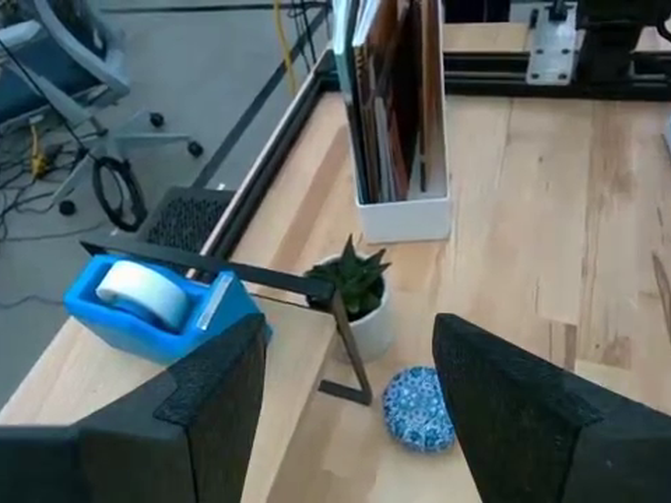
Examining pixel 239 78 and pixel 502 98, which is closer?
pixel 502 98

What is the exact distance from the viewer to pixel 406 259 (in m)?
0.481

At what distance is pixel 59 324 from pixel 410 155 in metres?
1.595

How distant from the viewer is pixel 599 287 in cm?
42.3

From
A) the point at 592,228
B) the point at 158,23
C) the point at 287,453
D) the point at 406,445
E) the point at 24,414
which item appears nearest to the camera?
the point at 287,453

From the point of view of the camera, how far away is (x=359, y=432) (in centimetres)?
38.1

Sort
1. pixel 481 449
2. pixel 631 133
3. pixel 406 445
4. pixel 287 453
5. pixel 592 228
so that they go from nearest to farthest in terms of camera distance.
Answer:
pixel 481 449, pixel 287 453, pixel 406 445, pixel 592 228, pixel 631 133

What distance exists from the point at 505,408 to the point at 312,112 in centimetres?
63.7

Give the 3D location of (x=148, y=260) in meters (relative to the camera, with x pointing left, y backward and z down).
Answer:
(0.125, -0.296, 0.006)

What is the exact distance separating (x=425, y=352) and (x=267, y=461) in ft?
0.699

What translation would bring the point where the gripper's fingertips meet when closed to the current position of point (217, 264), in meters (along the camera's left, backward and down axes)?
(0.079, -0.172, -0.012)

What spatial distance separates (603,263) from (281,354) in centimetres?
33.2

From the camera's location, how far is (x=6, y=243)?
1.943 m

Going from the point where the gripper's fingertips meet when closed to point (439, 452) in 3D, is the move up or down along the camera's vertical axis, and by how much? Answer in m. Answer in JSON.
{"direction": "down", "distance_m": 0.139}

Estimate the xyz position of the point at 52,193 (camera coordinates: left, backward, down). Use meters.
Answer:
(1.362, -2.097, -0.279)

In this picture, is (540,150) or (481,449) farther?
(540,150)

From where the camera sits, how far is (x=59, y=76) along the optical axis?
4.890 feet

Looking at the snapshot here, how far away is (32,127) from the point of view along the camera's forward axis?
238.9 cm

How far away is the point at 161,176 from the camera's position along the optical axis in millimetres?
2014

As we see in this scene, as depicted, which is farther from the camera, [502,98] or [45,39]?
[45,39]

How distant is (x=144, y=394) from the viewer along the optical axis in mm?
64

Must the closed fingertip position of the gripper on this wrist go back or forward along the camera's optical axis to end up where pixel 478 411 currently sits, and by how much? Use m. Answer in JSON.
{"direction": "back", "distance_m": 0.025}

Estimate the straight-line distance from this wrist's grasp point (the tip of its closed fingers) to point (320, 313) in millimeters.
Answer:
178

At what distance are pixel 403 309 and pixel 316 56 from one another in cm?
226.2

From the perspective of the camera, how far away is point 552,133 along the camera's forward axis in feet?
1.810

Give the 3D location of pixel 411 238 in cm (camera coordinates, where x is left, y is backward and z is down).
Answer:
(-8.0, -48.6, -1.4)

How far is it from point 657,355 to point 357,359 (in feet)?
0.825
